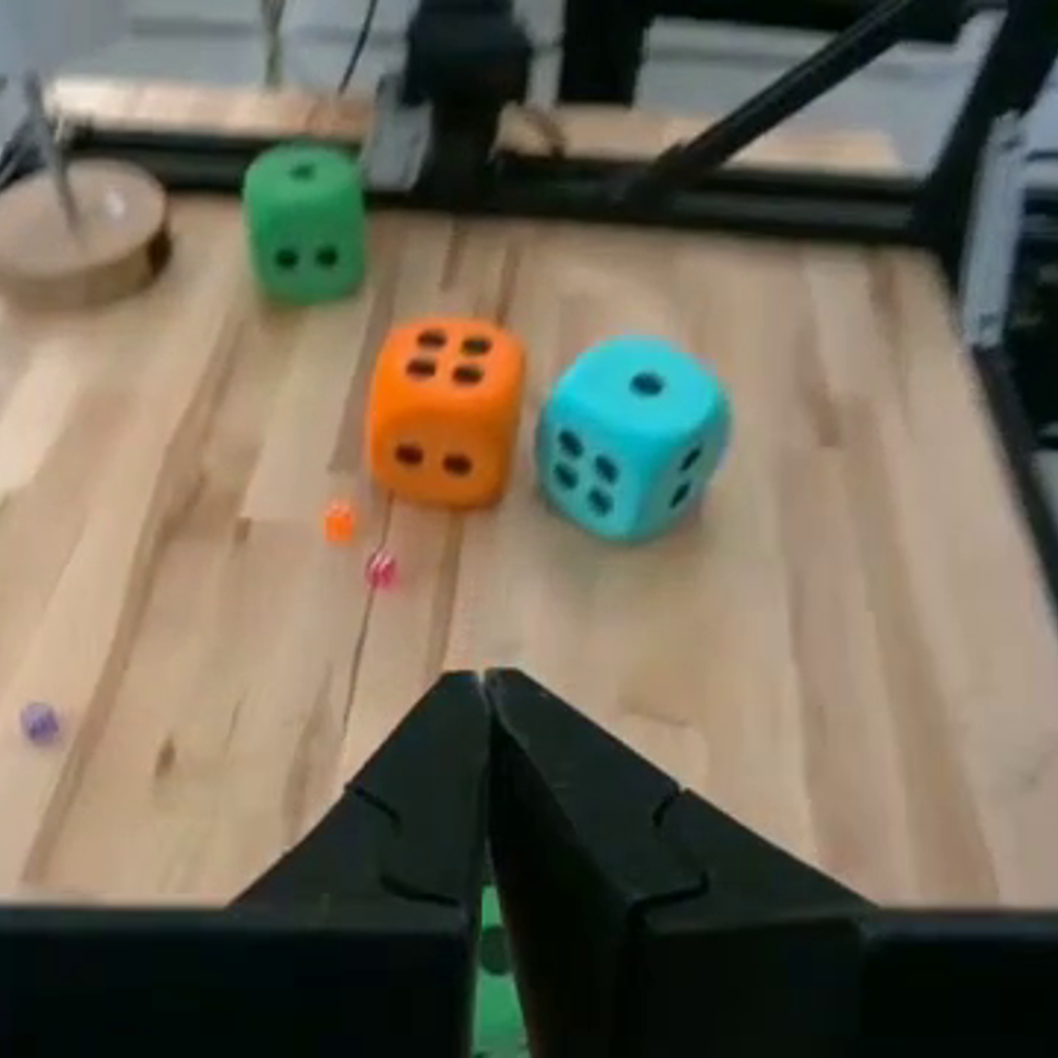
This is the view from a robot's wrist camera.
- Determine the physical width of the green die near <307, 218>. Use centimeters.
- 8.0cm
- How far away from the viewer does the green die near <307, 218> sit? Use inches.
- 25.1in
